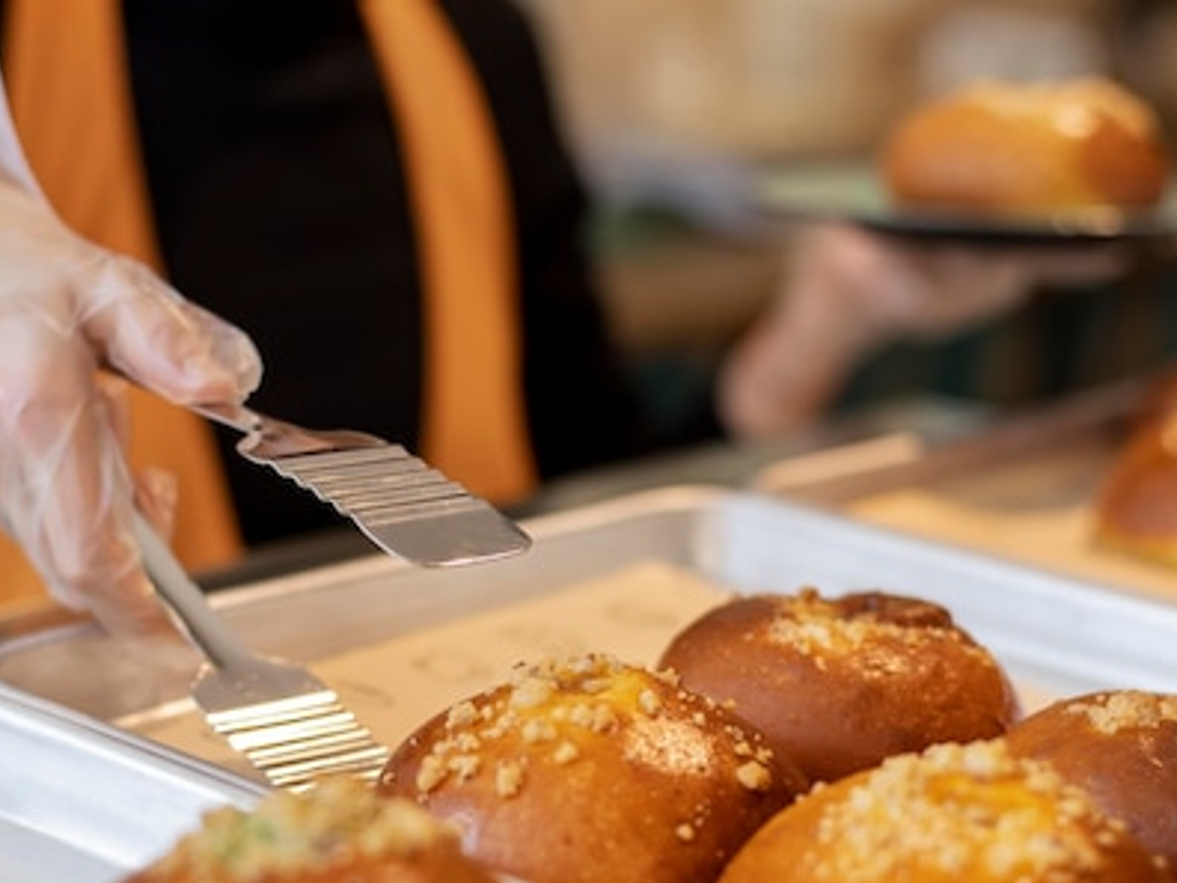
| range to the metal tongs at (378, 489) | 86.4 centimetres |
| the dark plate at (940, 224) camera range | 127.6 centimetres |
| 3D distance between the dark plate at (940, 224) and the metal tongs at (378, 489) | 46.7 centimetres |
